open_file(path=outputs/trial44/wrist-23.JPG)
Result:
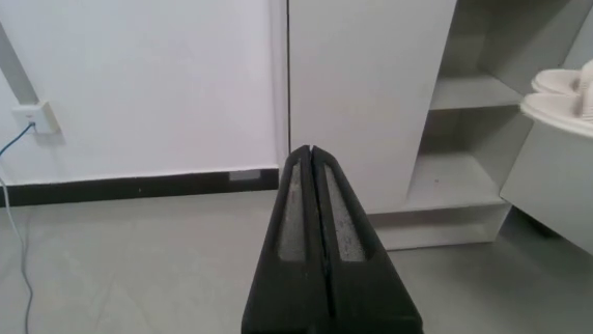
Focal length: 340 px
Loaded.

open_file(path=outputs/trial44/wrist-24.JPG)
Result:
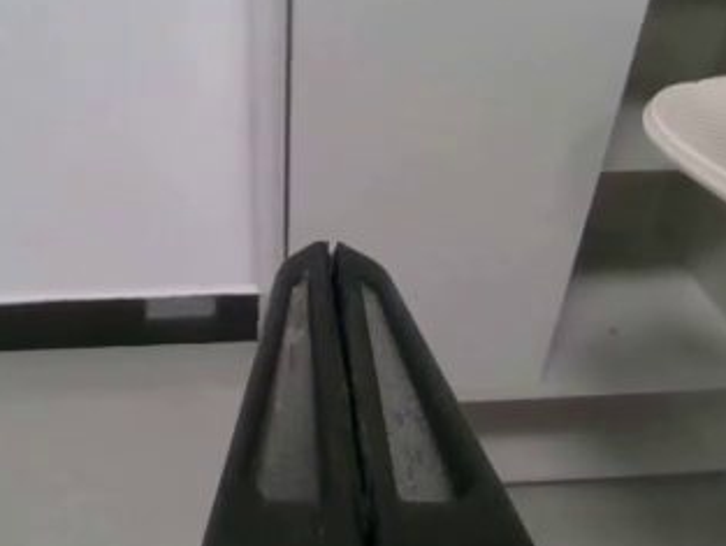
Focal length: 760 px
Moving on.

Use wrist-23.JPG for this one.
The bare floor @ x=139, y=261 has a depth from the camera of 643 millimetres.
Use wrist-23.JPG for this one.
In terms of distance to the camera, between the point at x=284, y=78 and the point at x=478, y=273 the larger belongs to the point at x=478, y=273.
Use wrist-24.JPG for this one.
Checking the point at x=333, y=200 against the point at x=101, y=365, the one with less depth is the point at x=333, y=200.
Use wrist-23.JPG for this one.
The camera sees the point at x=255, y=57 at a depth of 626 millimetres.
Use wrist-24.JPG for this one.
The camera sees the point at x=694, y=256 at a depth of 738 millimetres.
